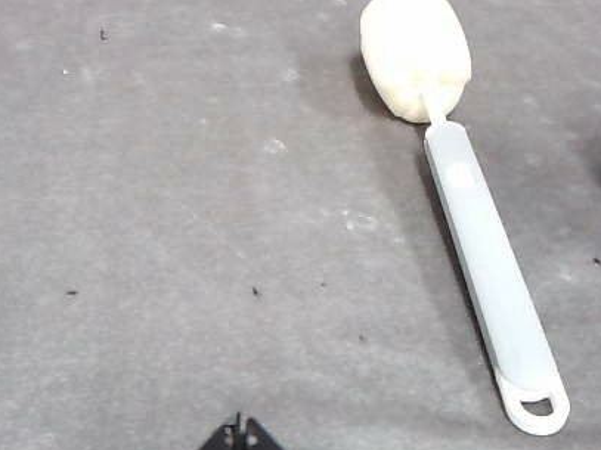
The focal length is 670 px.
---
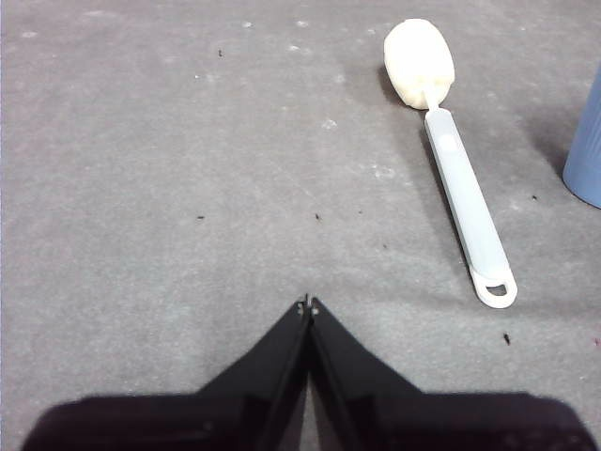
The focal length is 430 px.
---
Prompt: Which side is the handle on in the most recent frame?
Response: right

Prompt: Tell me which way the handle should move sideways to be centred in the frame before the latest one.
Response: left

